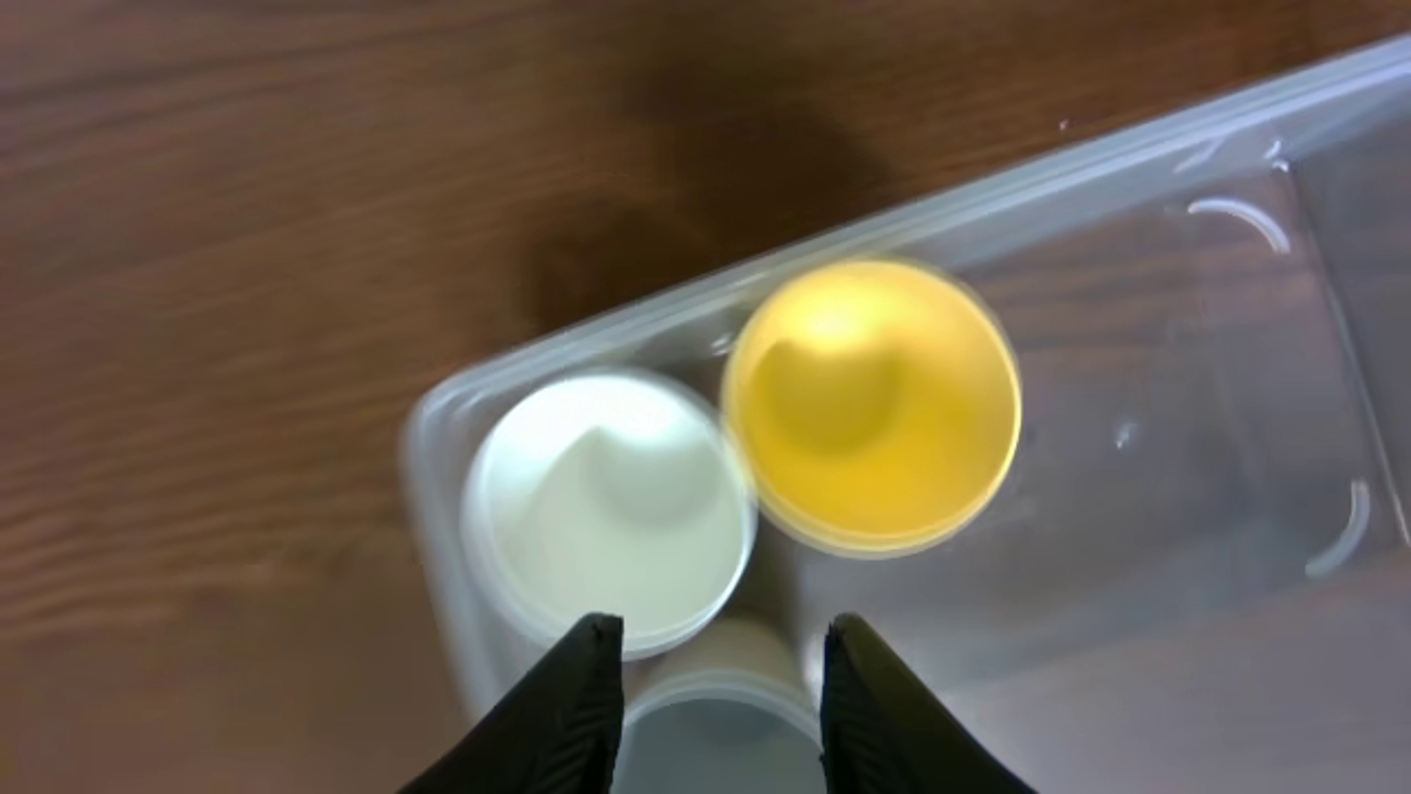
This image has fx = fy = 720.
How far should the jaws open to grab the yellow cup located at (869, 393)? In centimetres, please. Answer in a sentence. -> Measured across, the yellow cup located at (869, 393) comes to 7.2 centimeters.
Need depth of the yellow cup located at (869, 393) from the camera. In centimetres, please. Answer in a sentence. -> The picture puts the yellow cup located at (869, 393) at a depth of 20.9 centimeters.
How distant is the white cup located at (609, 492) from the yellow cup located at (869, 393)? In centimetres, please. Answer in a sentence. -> In the real scene, the yellow cup located at (869, 393) and the white cup located at (609, 492) are separated by 8.0 centimeters, point to point.
